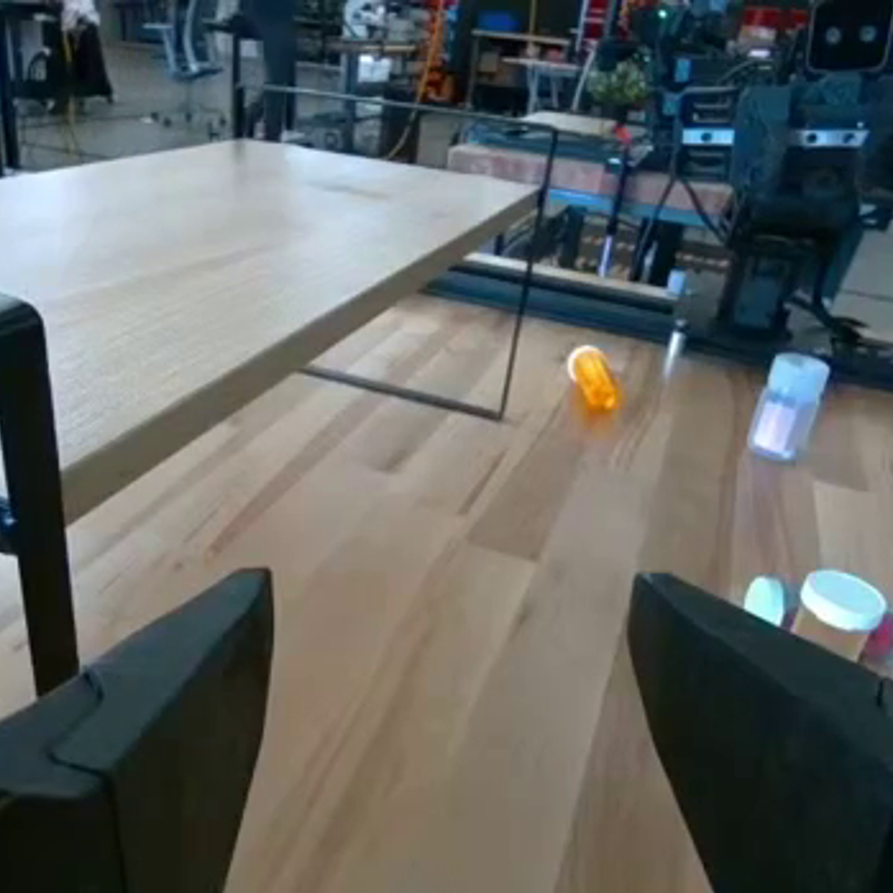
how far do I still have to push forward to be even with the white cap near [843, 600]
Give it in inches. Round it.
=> 6 inches
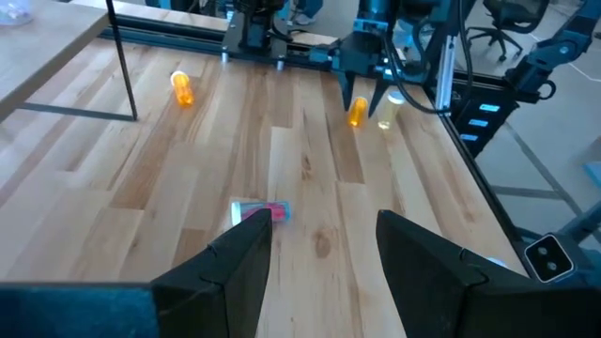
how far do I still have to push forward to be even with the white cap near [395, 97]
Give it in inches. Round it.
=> 16 inches
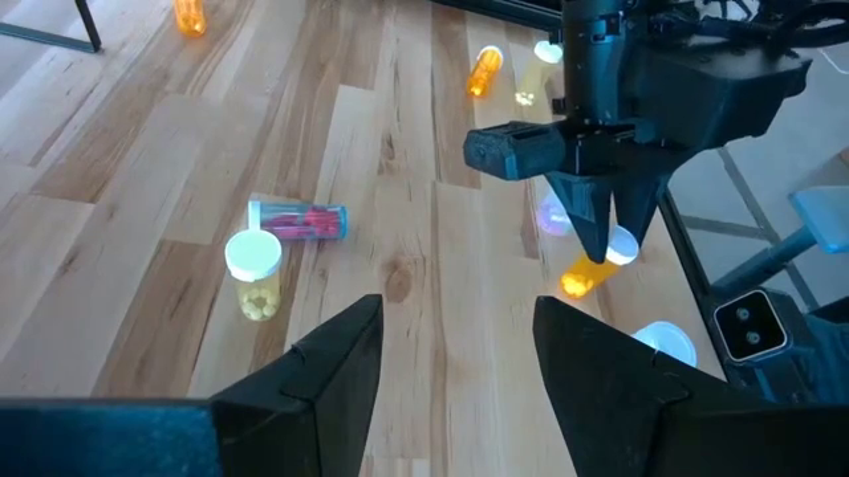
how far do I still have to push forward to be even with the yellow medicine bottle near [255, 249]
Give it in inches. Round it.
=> 4 inches
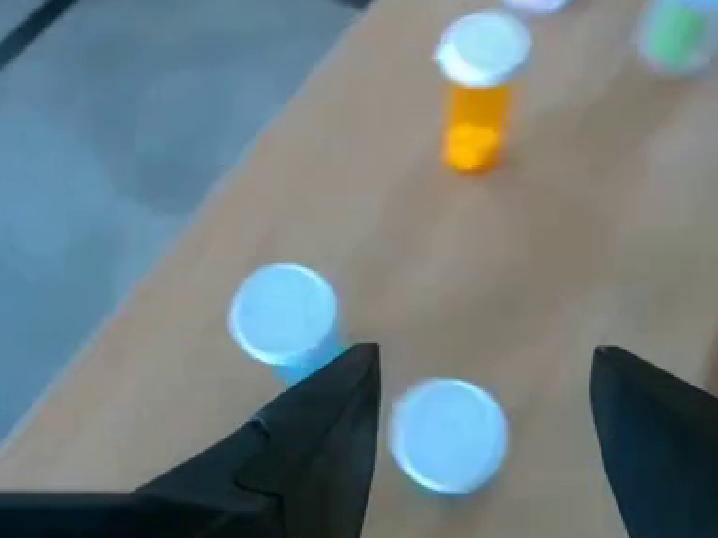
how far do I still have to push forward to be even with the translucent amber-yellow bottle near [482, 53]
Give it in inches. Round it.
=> 5 inches
